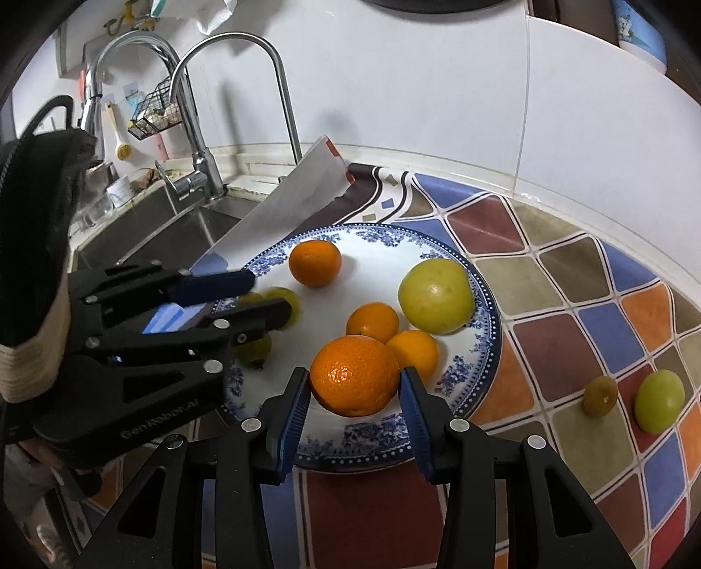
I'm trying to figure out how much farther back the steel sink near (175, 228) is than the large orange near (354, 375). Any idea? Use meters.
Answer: 0.307
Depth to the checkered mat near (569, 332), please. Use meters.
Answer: 0.168
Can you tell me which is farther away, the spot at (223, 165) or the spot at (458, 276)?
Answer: spot at (223, 165)
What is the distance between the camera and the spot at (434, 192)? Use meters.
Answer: 0.270
